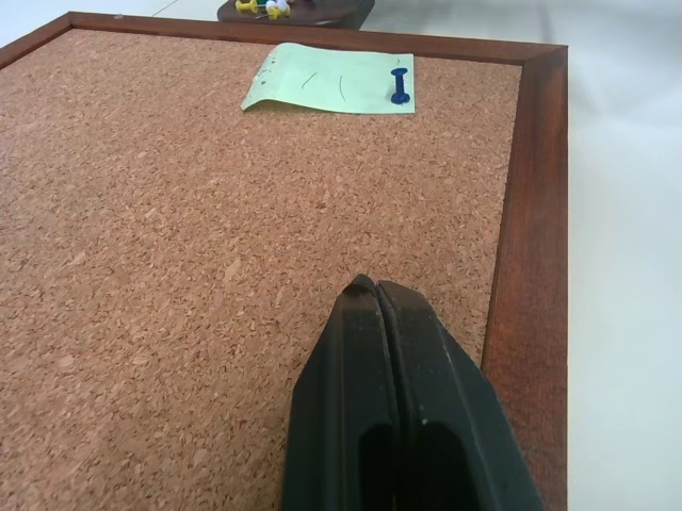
- What's the range from the camera to pixel [174, 89]? A rough figure will do.
- 19 centimetres.
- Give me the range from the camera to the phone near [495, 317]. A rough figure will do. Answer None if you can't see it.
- None
- Need depth of pixel [293, 102] from the camera. A rough figure will do.
- 17 centimetres.
- Point to the corkboard, then give the depth in centimetres. Answer None if you can't see it.
- [212, 266], 12 centimetres
